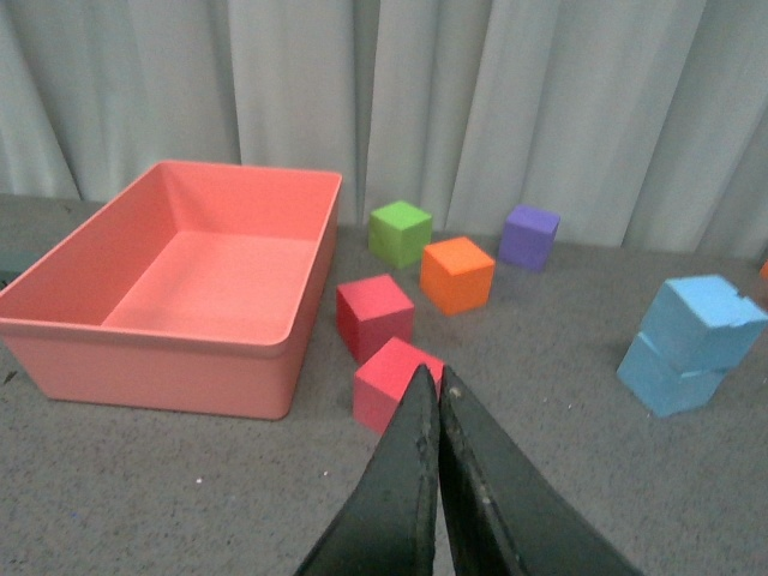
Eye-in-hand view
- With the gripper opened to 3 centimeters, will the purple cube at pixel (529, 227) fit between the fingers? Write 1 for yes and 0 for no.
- 0
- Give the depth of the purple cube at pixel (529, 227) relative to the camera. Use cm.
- about 61.7 centimeters
